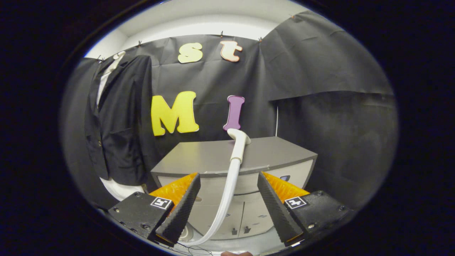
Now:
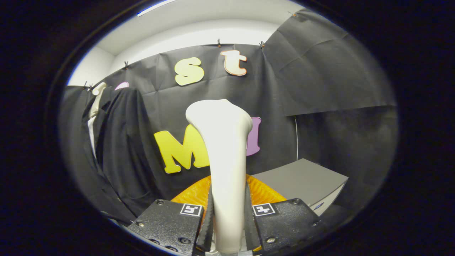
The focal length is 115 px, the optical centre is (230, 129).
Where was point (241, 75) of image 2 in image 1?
[234, 61]
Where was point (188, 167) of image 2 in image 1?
[172, 131]
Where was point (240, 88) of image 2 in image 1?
[230, 71]
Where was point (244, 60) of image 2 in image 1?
[240, 50]
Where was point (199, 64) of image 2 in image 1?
[200, 49]
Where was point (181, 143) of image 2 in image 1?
[170, 107]
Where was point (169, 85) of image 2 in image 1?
[171, 62]
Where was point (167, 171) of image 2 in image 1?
[154, 133]
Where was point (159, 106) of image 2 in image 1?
[159, 78]
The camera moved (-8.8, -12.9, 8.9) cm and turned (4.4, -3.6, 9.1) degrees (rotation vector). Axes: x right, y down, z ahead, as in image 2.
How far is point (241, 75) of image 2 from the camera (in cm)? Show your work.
Match in image 1: (234, 61)
Lens distortion: too large to triangulate
Depth by eye ~ 69.7 cm
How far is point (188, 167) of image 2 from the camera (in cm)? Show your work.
Match in image 1: (172, 131)
Lens distortion: too large to triangulate
Depth by eye ~ 62.9 cm
